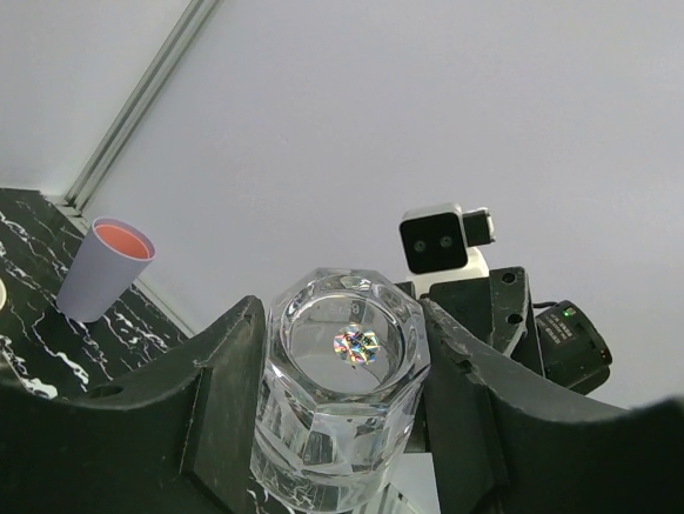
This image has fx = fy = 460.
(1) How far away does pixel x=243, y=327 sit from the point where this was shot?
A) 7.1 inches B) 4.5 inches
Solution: B
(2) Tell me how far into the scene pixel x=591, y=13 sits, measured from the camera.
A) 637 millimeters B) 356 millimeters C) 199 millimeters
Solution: A
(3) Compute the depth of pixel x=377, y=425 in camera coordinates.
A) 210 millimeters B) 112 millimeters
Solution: B
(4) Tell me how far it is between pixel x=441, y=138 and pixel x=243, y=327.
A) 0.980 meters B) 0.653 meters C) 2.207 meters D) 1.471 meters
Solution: B
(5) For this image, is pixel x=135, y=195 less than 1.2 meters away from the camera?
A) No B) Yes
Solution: B
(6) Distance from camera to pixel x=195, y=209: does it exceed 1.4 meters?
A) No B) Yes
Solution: A
